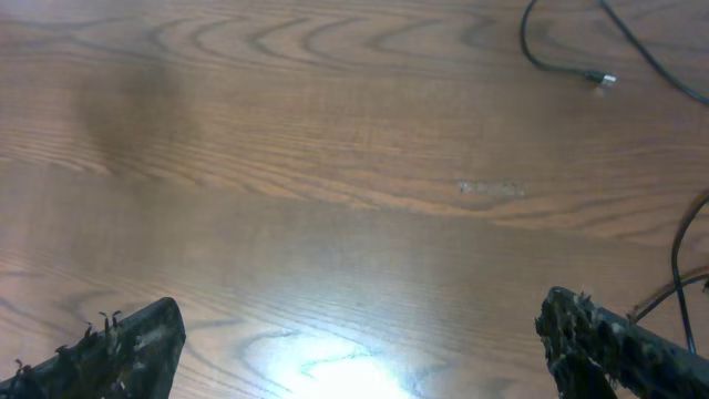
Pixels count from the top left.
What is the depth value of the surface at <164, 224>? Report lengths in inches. About 21.9 inches
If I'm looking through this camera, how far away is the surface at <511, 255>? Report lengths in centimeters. About 44.7 centimeters
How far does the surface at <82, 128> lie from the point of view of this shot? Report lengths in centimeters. About 62.2 centimeters
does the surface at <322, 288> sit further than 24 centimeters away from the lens Yes
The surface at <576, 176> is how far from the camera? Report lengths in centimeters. About 44.7 centimeters
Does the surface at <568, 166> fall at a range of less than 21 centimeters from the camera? No
